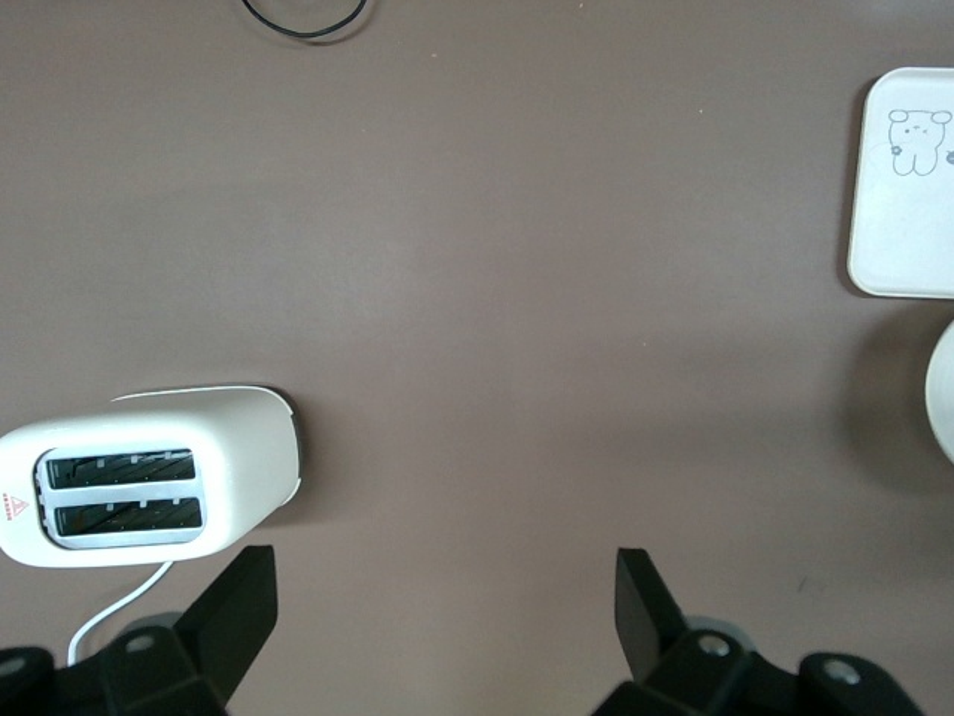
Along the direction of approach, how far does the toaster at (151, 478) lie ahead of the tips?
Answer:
Around 316 mm to go.
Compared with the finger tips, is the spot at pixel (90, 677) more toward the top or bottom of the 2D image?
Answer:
The spot at pixel (90, 677) is nearer the bottom of the 2D image than the finger tips.
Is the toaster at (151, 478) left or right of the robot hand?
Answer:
I'd say left.
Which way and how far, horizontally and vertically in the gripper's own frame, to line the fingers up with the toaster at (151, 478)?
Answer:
Move the gripper 270 mm left and 62 mm down.
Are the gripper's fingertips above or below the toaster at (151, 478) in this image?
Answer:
The gripper's fingertips appear below the toaster at (151, 478) in the image.
